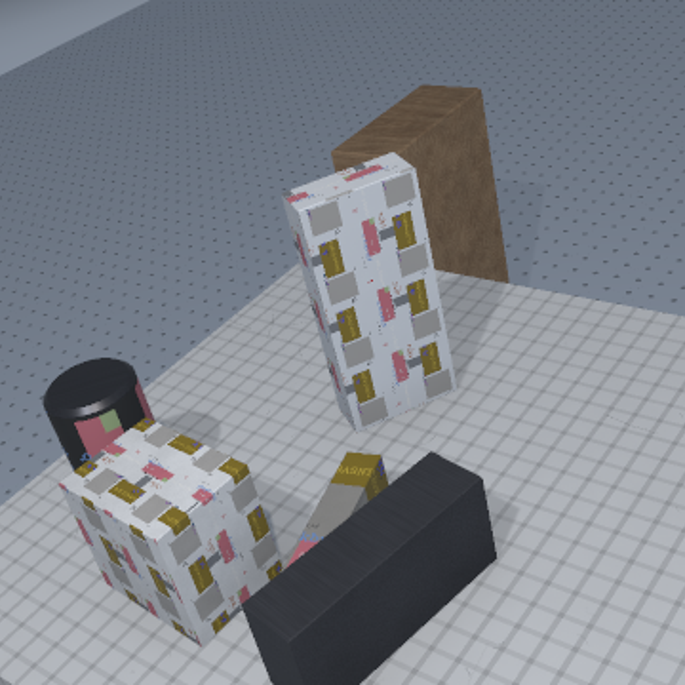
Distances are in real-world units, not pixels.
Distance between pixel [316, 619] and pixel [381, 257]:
0.277 m
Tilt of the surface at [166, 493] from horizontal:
0 degrees
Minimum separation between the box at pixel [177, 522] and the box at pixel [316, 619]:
0.059 m
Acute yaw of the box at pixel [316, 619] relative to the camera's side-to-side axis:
42 degrees
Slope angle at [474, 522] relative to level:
90 degrees
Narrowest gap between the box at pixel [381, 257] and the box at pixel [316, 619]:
0.134 m
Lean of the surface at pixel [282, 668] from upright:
0 degrees
